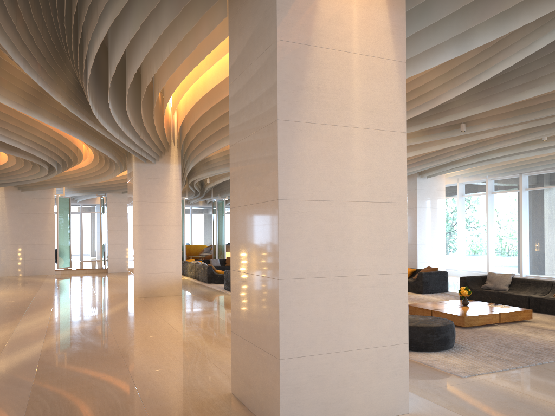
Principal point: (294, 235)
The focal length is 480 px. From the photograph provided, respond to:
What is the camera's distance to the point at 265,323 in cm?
401

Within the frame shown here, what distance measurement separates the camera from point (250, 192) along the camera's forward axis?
4.32 metres

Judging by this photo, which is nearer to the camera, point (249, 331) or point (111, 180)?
point (249, 331)

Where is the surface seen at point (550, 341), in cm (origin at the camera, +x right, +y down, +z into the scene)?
(375, 154, 701)

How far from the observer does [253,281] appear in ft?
14.0

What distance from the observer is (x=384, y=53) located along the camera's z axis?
13.7 ft

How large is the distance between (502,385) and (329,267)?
254cm

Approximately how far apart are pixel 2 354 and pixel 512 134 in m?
9.92

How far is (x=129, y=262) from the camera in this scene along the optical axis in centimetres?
1334

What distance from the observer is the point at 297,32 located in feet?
12.5

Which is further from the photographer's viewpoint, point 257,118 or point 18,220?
point 18,220

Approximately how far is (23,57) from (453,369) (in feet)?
20.0

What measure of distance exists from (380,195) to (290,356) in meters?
1.55

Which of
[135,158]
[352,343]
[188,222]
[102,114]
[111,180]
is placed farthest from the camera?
[188,222]

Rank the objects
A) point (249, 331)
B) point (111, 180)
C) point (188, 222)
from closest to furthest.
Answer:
point (249, 331)
point (111, 180)
point (188, 222)

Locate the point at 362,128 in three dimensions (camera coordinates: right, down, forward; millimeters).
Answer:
(583, -914, 4081)

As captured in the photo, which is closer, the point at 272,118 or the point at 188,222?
the point at 272,118

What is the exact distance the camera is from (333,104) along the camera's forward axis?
396cm

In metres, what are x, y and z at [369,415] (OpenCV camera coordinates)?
(0.65, 1.53, 4.10)

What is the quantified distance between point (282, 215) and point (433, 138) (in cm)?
675

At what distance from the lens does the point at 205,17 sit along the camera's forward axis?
543 centimetres

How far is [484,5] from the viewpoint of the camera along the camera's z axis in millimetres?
4483

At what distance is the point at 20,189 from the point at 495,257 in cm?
1884
